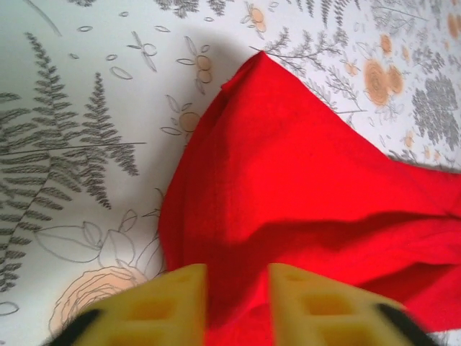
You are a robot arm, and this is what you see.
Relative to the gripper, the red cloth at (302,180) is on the right.
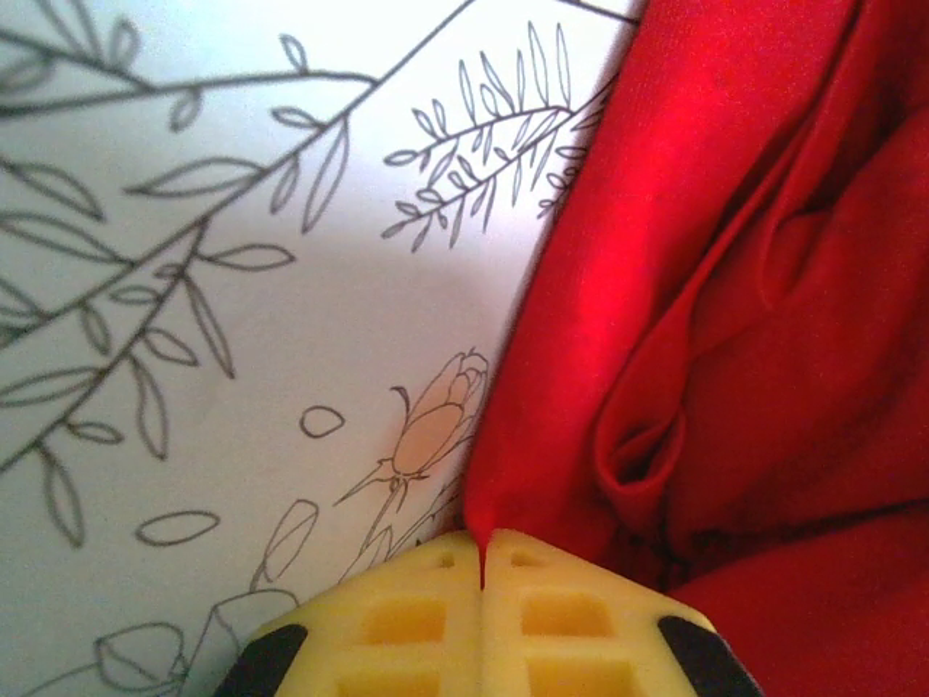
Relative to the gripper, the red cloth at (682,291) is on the right.
